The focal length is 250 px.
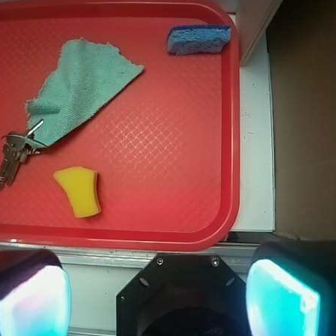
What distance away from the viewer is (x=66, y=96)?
28.1 cm

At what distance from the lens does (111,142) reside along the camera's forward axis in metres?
0.292

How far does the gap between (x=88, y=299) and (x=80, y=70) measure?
26.9cm

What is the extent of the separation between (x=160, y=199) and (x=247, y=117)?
14.8cm

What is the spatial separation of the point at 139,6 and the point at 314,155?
0.889ft

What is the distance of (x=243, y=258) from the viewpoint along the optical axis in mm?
287

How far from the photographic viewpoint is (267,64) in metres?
0.321

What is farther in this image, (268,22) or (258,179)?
(258,179)

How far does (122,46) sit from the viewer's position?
1.016 ft

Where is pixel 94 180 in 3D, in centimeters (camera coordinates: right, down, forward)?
(-7.8, 1.3, 25.7)

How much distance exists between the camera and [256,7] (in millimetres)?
257

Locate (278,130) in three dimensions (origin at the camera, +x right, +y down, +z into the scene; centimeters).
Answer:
(13.1, -4.4, 29.9)

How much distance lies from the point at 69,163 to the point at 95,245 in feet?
0.328

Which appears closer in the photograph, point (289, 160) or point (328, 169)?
point (328, 169)

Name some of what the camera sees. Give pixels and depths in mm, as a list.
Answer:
- tray (226, 142): 293 mm
- yellow sponge (79, 189): 251 mm

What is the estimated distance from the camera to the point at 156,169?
0.953ft

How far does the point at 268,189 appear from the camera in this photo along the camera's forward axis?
0.992 feet
